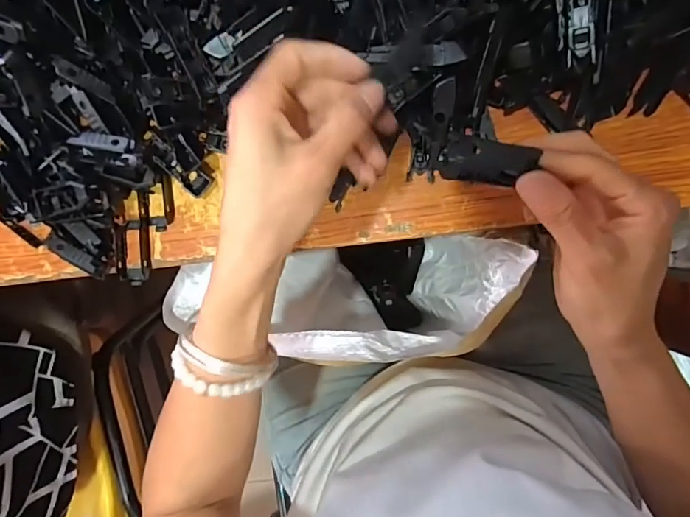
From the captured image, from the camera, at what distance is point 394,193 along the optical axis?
0.36 m

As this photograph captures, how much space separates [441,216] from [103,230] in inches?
10.29

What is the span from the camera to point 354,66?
23.9 cm

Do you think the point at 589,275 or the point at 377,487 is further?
the point at 377,487

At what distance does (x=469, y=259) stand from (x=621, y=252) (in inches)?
9.46

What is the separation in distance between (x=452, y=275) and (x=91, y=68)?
14.48 inches

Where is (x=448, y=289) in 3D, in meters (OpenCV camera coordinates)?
(0.108, 0.033, 0.484)

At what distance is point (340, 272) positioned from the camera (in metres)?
0.56

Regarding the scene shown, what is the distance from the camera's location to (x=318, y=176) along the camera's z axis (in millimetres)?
216

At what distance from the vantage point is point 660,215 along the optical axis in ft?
0.72

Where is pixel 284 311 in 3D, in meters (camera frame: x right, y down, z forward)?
(-0.063, 0.055, 0.481)

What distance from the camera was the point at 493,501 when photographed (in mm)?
220

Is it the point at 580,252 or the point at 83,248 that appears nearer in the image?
the point at 580,252

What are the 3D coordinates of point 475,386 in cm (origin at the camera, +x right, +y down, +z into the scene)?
(10.1, 9.9, 35.9)

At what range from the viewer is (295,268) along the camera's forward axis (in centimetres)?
49.7

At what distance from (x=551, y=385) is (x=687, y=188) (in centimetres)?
21.6

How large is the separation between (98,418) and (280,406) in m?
0.27

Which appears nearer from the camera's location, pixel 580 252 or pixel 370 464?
pixel 580 252

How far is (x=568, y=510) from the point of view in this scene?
20.9 cm

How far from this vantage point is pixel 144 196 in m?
0.37

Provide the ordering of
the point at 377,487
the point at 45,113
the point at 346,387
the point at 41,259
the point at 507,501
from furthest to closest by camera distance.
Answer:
the point at 346,387 → the point at 41,259 → the point at 45,113 → the point at 377,487 → the point at 507,501

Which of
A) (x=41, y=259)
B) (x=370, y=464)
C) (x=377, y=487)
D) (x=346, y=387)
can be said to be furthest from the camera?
(x=346, y=387)

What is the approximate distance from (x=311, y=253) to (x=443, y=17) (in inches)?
11.36
